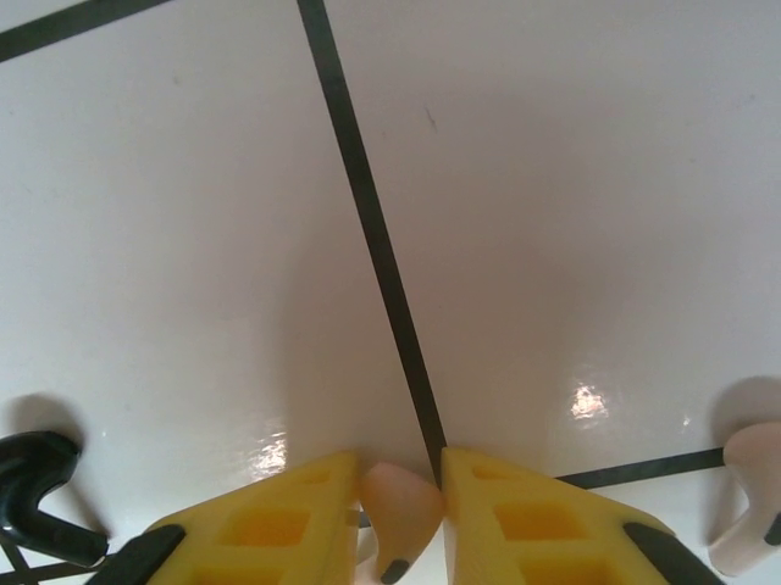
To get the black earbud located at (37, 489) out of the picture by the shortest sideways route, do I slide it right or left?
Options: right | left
left
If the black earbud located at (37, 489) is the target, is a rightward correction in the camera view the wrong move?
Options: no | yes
yes
